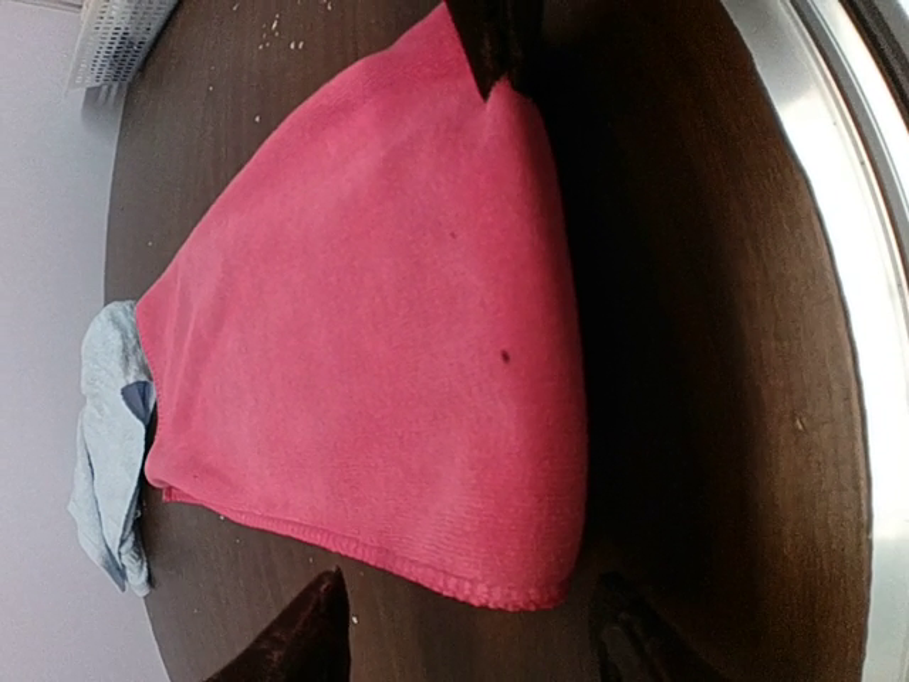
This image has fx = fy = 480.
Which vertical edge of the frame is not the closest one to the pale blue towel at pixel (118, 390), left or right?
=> Right.
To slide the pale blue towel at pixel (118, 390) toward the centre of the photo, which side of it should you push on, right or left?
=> Left.
